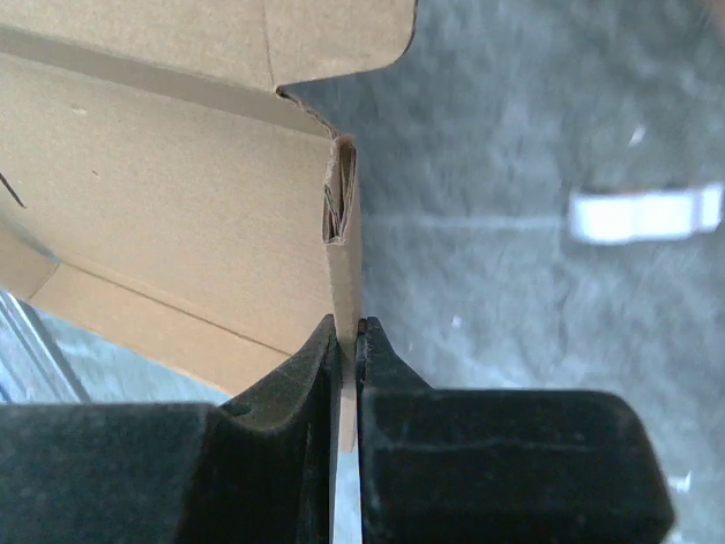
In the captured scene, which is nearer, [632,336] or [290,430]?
[290,430]

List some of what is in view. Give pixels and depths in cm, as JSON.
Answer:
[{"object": "cardboard", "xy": [166, 202], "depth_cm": 18.2}]

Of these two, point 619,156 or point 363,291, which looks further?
point 363,291

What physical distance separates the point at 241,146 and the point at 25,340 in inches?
10.12

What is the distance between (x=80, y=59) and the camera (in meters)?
0.150

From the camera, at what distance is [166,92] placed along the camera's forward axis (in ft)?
0.482

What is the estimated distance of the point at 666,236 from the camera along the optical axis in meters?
0.181

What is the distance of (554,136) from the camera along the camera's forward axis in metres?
0.181

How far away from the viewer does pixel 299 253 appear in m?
0.170

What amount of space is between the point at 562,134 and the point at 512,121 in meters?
0.021

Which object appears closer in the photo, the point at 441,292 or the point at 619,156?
the point at 619,156

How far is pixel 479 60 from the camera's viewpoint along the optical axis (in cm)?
18.0

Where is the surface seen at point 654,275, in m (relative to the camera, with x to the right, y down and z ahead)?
(0.123, 0.001, 0.187)

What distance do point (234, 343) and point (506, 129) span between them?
156 mm

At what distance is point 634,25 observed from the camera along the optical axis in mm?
162

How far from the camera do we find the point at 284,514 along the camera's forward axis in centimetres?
6.6

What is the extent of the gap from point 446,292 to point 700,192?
109 mm

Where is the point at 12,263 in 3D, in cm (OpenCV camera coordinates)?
(-19.2, -0.4, 24.9)
